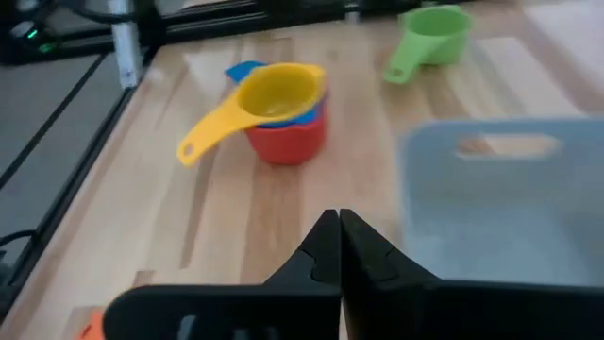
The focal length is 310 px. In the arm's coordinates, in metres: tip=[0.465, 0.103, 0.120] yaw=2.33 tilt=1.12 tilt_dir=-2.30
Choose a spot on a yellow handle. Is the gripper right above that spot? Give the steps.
Yellow handle: at (227, 119)
Where the gripper would land: (356, 328)
Offset right in the image ≈ -0.088 m
Offset up in the image ≈ 0.148 m
Image right, in the arm's axes = (cos(yaw), sin(yaw)) = (cos(2.33), sin(2.33)) = (-0.688, 0.725)
Image up, in the arm's axes = (-sin(yaw), cos(yaw)) = (-0.725, -0.688)
Move = offset right × image right + offset up × image up = -0.088 × (-0.688, 0.725) + 0.148 × (-0.725, -0.688) = (-0.047, -0.166) m
New position = tip + move = (0.465, 0.103) + (-0.047, -0.166) = (0.418, -0.063) m
Distance to move = √((-0.047)² + (-0.166)²) = 0.173 m
Lined up (within 0.02 m)? 0.173 ≥ 0.02, so no
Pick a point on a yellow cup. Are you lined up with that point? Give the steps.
Yellow cup: at (279, 91)
Where the gripper would land: (356, 328)
Offset right in the image ≈ -0.049 m
Offset up in the image ≈ 0.200 m
Image right, in the arm's axes = (cos(yaw), sin(yaw)) = (cos(2.33), sin(2.33)) = (-0.688, 0.725)
Image up, in the arm's axes = (-sin(yaw), cos(yaw)) = (-0.725, -0.688)
Move = offset right × image right + offset up × image up = -0.049 × (-0.688, 0.725) + 0.200 × (-0.725, -0.688) = (-0.111, -0.173) m
New position = tip + move = (0.465, 0.103) + (-0.111, -0.173) = (0.354, -0.070) m
Distance to move = √((-0.111)² + (-0.173)²) = 0.206 m
Lined up (within 0.02 m)? 0.206 ≥ 0.02, so no
